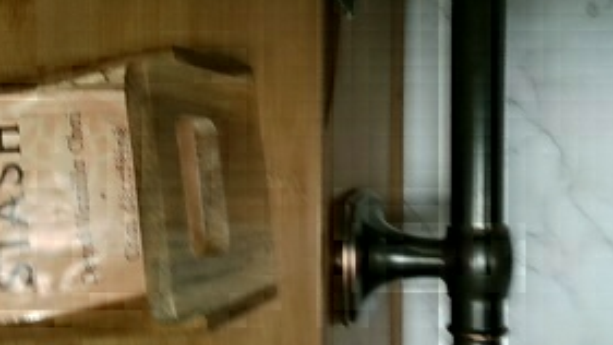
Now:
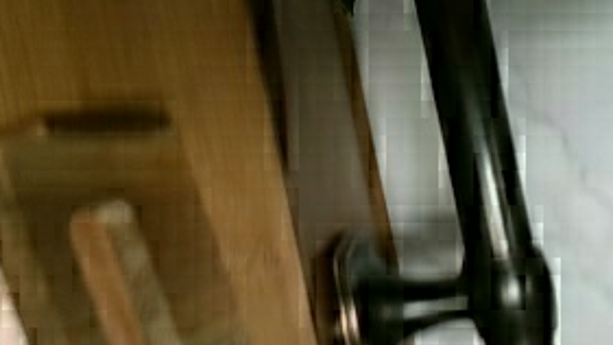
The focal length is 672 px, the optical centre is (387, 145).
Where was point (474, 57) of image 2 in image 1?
[489, 71]
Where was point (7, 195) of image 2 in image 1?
[146, 92]
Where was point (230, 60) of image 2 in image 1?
[302, 35]
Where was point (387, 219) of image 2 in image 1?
[401, 193]
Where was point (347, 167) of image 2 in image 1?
[375, 139]
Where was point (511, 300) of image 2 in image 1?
[478, 265]
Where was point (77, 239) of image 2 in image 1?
[179, 135]
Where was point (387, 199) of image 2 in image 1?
[403, 177]
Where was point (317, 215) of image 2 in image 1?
[342, 166]
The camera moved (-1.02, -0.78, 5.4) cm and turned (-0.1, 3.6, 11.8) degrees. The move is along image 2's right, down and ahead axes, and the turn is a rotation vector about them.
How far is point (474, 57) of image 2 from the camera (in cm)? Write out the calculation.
Same point in image 1: (489, 71)
Lens distortion: small
Corrected for the turn = (489, 71) rotated by (0.1, -3.6, -11.8) degrees = (429, 55)
Parallax in x = 429 - 474 = -45 px
Pixels from centre = 429 - 387 = 42 px
Depth = (focal length * move right - pixels from centre * move ahead) / parallax = (672 * (-1.02) - 42 * 5.4) / (-45) = (-685.44 - 226.8) / (-45) = -912.24 / (-45) = 20.3 cm
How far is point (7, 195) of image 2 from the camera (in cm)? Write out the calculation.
Same point in image 1: (146, 92)
Lens distortion: small
Corrected for the turn = (146, 92) rotated by (0.1, -3.6, -11.8) degrees = (91, 146)
Parallax in x = 91 - 7 = 84 px
Pixels from centre = 91 - 387 = -296 px
Depth = (focal length * move right - pixels from centre * move ahead) / parallax = (672 * (-1.02) - (-296) * 5.4) / 84 = (-685.44 - (-1598.4)) / 84 = 912.96 / 84 = 10.9 cm
